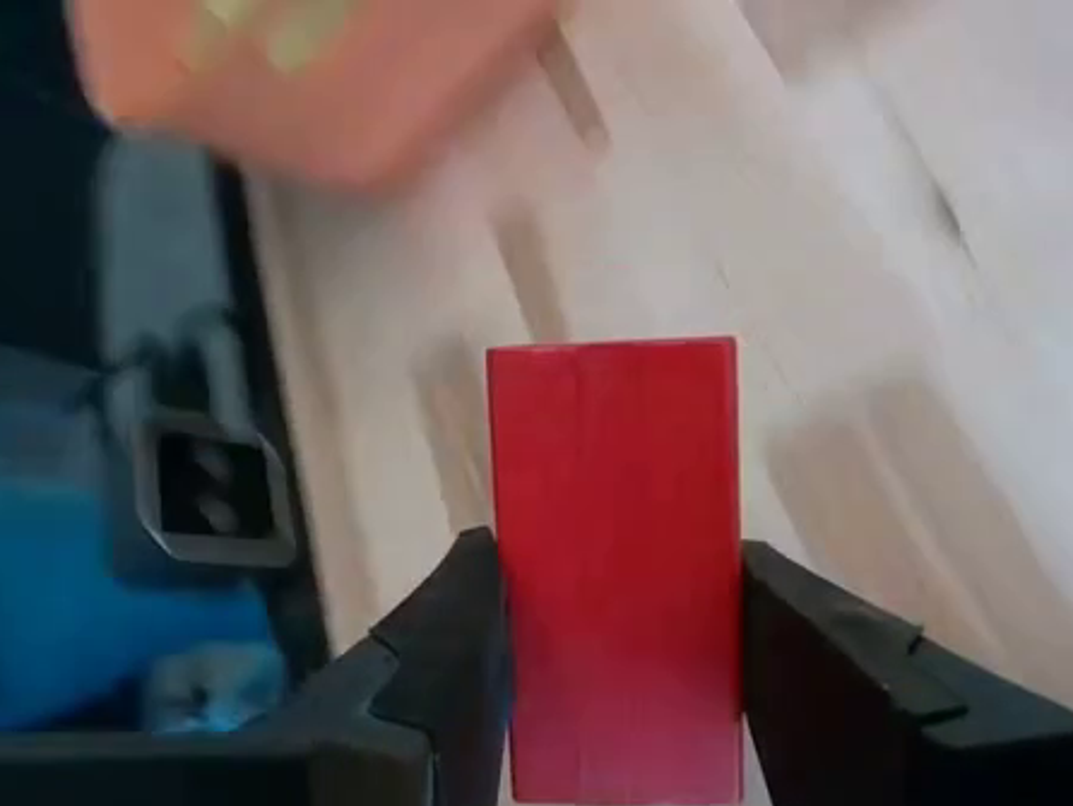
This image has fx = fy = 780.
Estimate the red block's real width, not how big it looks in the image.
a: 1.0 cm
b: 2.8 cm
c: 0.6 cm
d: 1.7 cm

b

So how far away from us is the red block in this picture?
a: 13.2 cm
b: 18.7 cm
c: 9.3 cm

c

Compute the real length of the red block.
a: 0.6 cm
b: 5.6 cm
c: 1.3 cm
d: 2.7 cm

b

